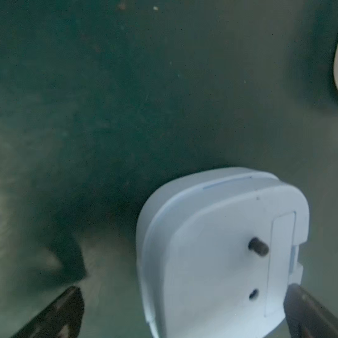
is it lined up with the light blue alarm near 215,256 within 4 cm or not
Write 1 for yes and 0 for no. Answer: 1
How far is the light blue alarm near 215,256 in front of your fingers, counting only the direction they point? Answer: Something like 0.2 in.
